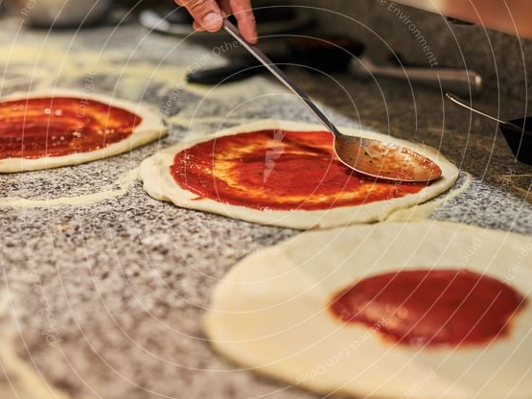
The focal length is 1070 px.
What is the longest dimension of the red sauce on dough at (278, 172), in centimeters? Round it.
24 centimeters

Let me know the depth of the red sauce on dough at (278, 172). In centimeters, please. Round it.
101 centimeters

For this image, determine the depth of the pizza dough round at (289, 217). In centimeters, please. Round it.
93 centimeters

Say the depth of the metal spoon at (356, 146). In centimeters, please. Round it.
105 centimeters

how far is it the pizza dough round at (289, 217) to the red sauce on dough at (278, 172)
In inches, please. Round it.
4 inches

